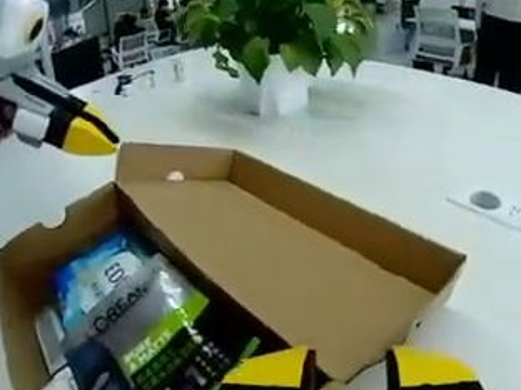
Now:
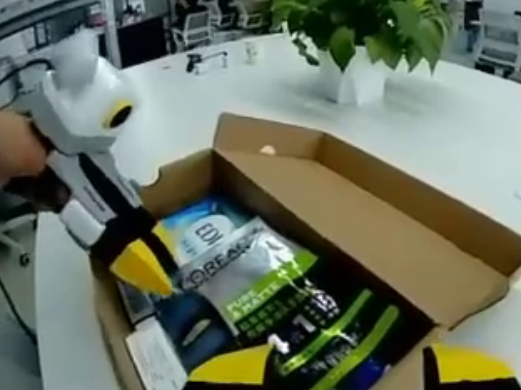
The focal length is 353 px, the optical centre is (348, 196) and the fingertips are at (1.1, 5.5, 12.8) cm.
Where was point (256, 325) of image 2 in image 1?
[150, 378]
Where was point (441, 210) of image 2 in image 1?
[359, 227]
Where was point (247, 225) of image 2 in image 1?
[148, 265]
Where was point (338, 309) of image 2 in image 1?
[228, 359]
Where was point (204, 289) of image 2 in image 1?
[106, 337]
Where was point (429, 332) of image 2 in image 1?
[324, 386]
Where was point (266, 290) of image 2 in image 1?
[160, 339]
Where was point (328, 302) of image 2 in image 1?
[218, 351]
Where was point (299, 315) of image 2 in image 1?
[190, 366]
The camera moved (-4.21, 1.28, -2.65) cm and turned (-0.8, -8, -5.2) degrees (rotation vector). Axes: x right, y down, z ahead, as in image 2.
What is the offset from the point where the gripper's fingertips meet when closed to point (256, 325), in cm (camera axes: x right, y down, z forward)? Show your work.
Match in image 1: (150, 378)
Lens distortion: too large to triangulate
Depth: about 20.3 cm
Right of the camera: about -5.7 cm
Down from the camera: about 8.1 cm
Offset = (right, down, depth) - fingertips = (-5.7, 8.1, 20.3) - (1.1, 5.5, 12.8) = (-6.8, 2.6, 7.5) cm
Would closing now pinch that exact spot? no
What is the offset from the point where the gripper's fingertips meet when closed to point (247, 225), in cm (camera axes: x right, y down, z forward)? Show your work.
Match in image 1: (148, 265)
Lens distortion: too large to triangulate
Depth: about 28.7 cm
Right of the camera: about -8.4 cm
Down from the camera: about 2.5 cm
Offset = (right, down, depth) - fingertips = (-8.4, 2.5, 28.7) - (1.1, 5.5, 12.8) = (-9.5, -3.0, 15.9) cm
Would closing now pinch that exact spot? no
